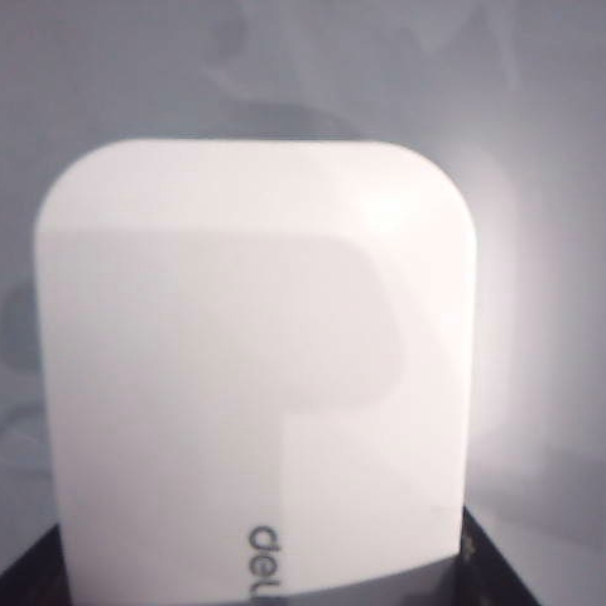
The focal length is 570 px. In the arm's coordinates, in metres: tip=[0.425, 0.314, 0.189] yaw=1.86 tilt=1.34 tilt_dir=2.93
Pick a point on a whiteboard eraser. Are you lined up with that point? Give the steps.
Whiteboard eraser: at (258, 379)
Spot straight below the gripper: (272, 524)
Offset right in the picture ≈ -0.018 m
Offset up in the picture ≈ 0.019 m
Picture right, in the arm's axes = (cos(yaw), sin(yaw)) = (cos(1.86), sin(1.86)) = (-0.285, 0.958)
Picture up, in the arm's axes = (-sin(yaw), cos(yaw)) = (-0.958, -0.285)
Move = offset right · picture right + offset up · picture up = -0.018 · (-0.285, 0.958) + 0.019 · (-0.958, -0.285) = (-0.013, -0.023) m
New position = tip + move = (0.425, 0.314) + (-0.013, -0.023) = (0.412, 0.291) m
Distance to move = √((-0.013)² + (-0.023)²) = 0.026 m
Lined up (within 0.02 m)? 0.026 ≥ 0.02, so no
